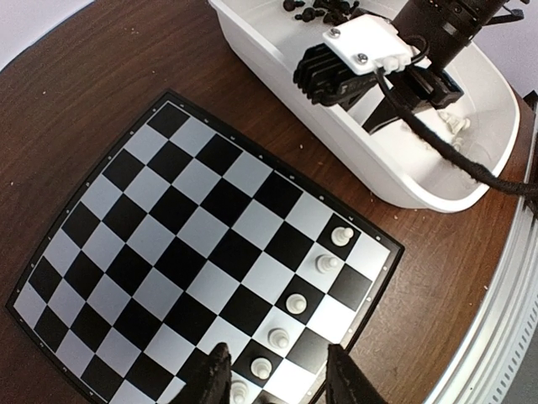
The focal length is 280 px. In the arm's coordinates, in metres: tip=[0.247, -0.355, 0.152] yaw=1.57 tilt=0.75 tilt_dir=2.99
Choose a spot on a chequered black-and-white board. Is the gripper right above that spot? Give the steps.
Chequered black-and-white board: pixel (178, 252)
Spot straight below the gripper: (256, 326)
Error right in the picture ≈ -0.065 m
Error up in the picture ≈ 0.056 m
Picture right, in the arm's axes = (cos(yaw), sin(yaw)) = (cos(1.57), sin(1.57)) = (0.001, 1.000)
Picture up, in the arm's axes = (-sin(yaw), cos(yaw)) = (-1.000, 0.001)
Move = error right · picture right + error up · picture up = -0.065 · (0.001, 1.000) + 0.056 · (-1.000, 0.001) = (-0.056, -0.065) m
New position = tip + move = (0.247, -0.355) + (-0.056, -0.065) = (0.191, -0.420) m
Length of the move = √((-0.056)² + (-0.065)²) = 0.086 m
Lined up (within 0.02 m)? 0.086 ≥ 0.02, so no
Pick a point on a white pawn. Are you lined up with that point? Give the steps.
White pawn: pixel (340, 236)
Spot straight below the gripper: (256, 326)
Error right in the picture ≈ 0.065 m
Error up in the picture ≈ 0.073 m
Picture right, in the arm's axes = (cos(yaw), sin(yaw)) = (cos(1.57), sin(1.57)) = (0.001, 1.000)
Picture up, in the arm's axes = (-sin(yaw), cos(yaw)) = (-1.000, 0.001)
Move = error right · picture right + error up · picture up = 0.065 · (0.001, 1.000) + 0.073 · (-1.000, 0.001) = (-0.073, 0.065) m
New position = tip + move = (0.247, -0.355) + (-0.073, 0.065) = (0.174, -0.290) m
Length of the move = √((-0.073)² + 0.065²) = 0.098 m
Lined up (within 0.02 m)? 0.098 ≥ 0.02, so no
